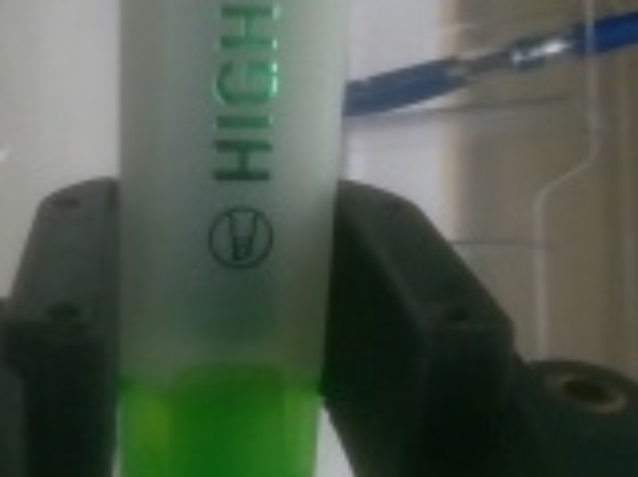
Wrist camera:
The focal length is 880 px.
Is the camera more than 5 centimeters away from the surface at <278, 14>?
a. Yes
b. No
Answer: a
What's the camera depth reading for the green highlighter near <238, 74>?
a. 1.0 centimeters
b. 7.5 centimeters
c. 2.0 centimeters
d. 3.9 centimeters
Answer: b
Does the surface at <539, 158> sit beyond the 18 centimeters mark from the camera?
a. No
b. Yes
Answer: b
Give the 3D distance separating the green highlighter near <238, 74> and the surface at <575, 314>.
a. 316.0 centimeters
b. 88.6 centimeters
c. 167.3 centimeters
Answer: c
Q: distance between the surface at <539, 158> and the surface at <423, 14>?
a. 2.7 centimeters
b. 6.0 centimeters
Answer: b
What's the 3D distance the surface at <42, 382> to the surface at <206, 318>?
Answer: 1.9 centimeters.
